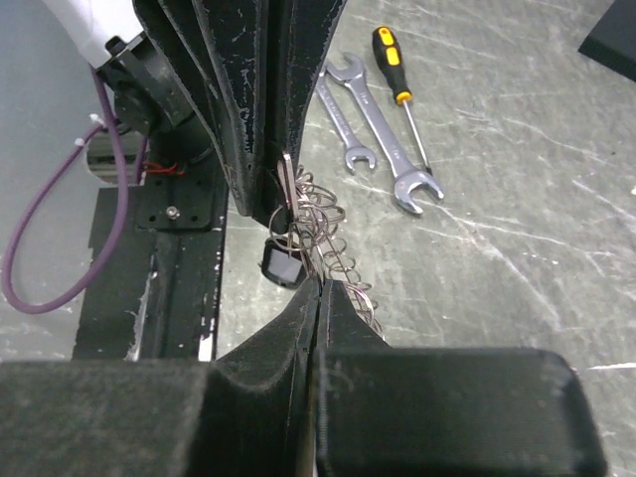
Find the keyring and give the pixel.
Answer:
(325,225)

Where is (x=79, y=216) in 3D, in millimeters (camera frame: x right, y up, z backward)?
(-233, 22, -432)

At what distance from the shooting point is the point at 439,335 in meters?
0.383

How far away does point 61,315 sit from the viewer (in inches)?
15.44

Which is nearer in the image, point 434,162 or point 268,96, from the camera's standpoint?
point 268,96

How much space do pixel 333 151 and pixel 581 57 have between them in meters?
0.347

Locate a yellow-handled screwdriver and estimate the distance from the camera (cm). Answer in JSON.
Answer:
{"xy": [397, 69], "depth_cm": 48.5}

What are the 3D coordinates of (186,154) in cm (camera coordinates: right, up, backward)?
(-12.8, 8.2, -42.9)

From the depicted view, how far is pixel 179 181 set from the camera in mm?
439

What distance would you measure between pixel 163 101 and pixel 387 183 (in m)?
0.226

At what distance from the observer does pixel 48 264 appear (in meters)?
0.412

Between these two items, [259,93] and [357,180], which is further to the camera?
[357,180]

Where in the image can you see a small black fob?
(281, 263)

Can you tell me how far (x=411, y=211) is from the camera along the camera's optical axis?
0.430 m

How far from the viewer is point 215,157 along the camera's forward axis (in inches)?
17.68

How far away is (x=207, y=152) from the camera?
1.453ft

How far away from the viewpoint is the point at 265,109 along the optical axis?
0.395 ft

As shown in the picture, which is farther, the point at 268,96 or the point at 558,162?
the point at 558,162

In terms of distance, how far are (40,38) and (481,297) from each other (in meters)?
0.586

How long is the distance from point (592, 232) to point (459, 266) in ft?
0.484
